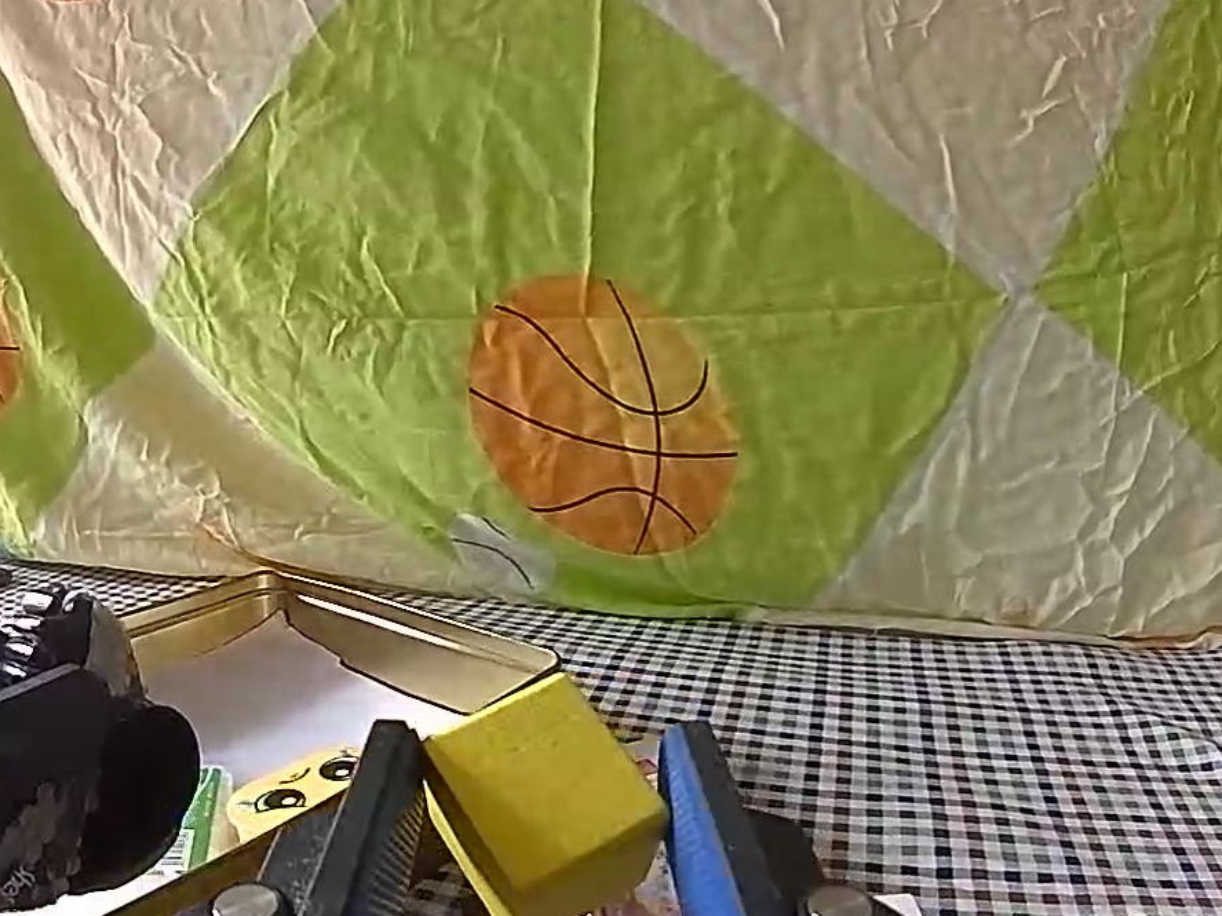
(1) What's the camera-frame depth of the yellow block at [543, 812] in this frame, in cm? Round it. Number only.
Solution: 11
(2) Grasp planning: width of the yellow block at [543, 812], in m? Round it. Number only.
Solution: 0.03
